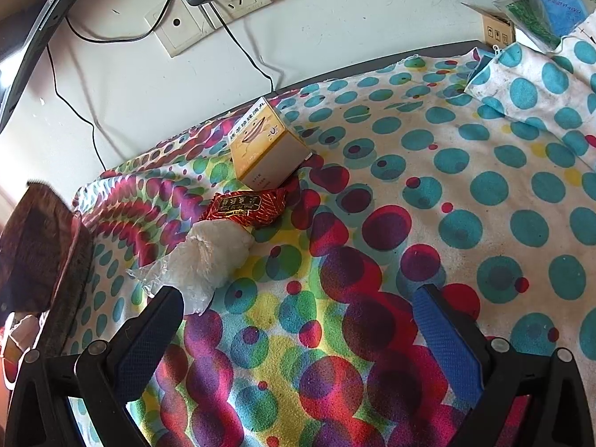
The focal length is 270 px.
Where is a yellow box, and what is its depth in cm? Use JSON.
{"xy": [265, 147], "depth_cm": 18.3}
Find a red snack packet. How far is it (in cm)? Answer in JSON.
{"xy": [248, 207], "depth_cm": 18.2}
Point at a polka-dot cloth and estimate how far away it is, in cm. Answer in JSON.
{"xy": [454, 218], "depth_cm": 12.7}
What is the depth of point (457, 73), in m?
0.21
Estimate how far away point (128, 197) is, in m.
0.34
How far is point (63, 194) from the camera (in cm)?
62.0
